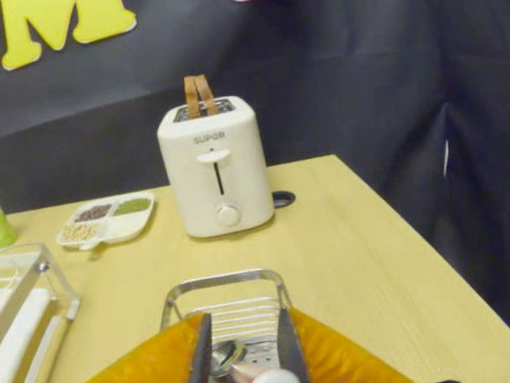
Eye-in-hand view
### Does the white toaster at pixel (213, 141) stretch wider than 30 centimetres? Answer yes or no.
no

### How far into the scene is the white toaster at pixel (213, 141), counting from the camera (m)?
0.363 metres.

